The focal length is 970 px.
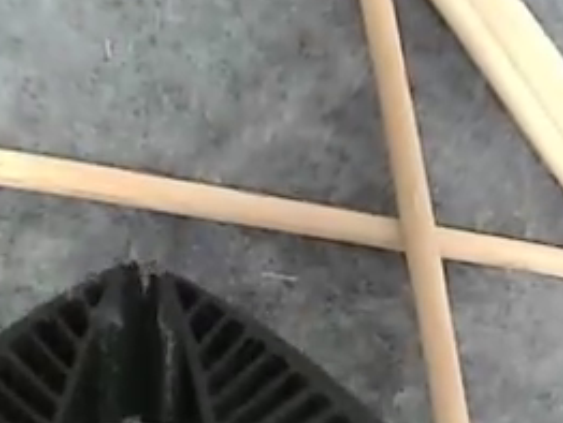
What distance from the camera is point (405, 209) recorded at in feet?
0.571

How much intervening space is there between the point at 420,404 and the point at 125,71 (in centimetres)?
7.8

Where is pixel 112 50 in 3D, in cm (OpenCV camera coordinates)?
(-2.8, -2.7, 16.0)

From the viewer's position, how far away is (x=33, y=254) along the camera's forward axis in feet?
0.491

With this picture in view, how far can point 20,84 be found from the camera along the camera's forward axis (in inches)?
6.00

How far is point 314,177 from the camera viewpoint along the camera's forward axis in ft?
0.568

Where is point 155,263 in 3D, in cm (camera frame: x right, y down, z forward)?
(-2.1, 0.8, 15.8)

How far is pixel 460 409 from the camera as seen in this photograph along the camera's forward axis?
0.171 metres

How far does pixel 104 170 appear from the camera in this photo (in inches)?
6.07

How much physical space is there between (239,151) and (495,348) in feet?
0.203

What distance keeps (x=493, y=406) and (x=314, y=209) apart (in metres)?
0.051

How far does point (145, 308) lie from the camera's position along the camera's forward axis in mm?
135

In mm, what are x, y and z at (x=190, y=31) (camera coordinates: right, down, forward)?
(-16, -31, 166)

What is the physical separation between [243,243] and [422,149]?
4.2 cm

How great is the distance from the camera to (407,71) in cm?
18.4

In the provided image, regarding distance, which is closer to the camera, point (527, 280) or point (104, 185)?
point (104, 185)

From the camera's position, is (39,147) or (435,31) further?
(435,31)

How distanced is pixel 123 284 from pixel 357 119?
6.5cm

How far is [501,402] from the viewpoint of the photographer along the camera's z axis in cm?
18.6

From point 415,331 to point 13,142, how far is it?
7.9 centimetres

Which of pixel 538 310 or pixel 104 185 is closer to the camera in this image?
pixel 104 185
